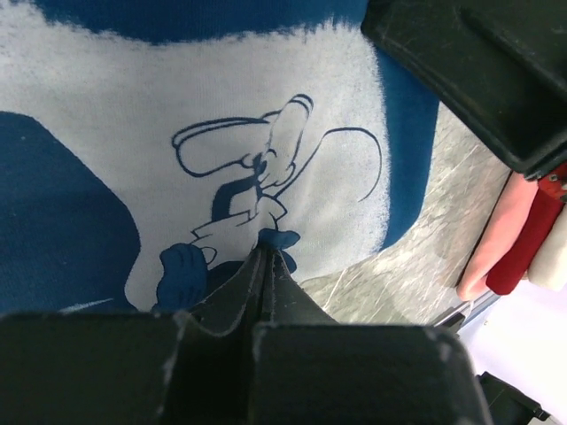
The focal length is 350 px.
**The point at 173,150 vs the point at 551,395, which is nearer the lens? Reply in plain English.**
The point at 173,150.

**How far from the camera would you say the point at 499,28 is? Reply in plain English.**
About 10.6 centimetres.

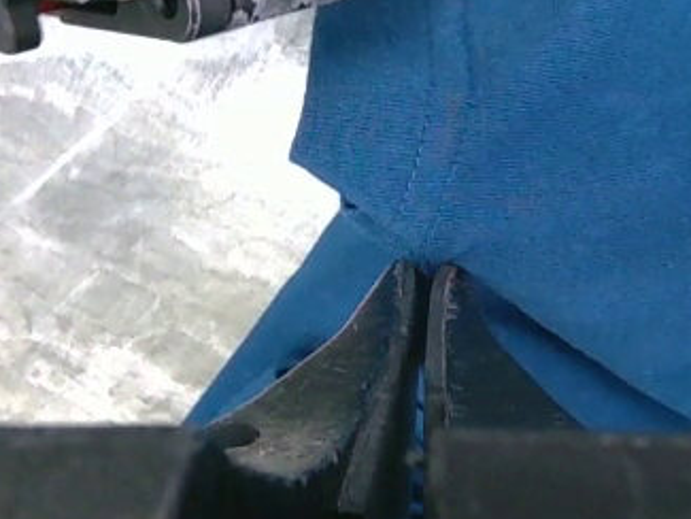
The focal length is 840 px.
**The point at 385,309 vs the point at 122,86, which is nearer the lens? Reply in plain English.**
The point at 385,309.

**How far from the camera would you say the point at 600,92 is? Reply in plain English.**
About 16.4 centimetres.

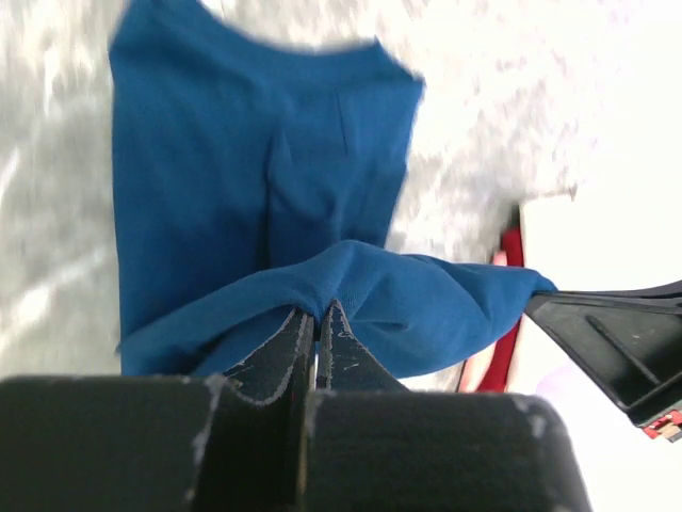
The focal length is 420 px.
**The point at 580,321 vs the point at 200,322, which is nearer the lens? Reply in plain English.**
The point at 200,322.

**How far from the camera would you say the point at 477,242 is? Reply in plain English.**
About 48.8 centimetres.

